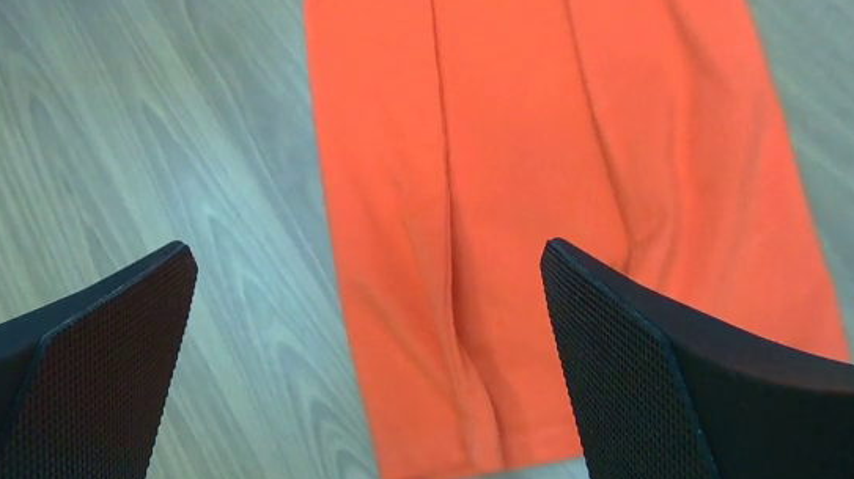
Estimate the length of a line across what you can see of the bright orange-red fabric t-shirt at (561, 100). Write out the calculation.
Physical span ≈ 25.6 cm
Edges: (321, 156), (764, 54)
Span in pixels = √((764 − 321)² + (156 − 54)²) = 455 px
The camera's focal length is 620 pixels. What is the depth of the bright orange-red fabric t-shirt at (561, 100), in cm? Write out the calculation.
Depth = focal length × physical span ÷ span in pixels = 620 × 25.6 ÷ 455 = 34.9 cm
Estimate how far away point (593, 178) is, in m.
0.341
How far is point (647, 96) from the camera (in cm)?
34.7
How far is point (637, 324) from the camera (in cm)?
9.3
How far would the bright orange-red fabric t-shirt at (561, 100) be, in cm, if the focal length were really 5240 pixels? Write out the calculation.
Depth = focal length × physical span ÷ span in pixels = 5240 × 25.6 ÷ 455 = 294.8 cm
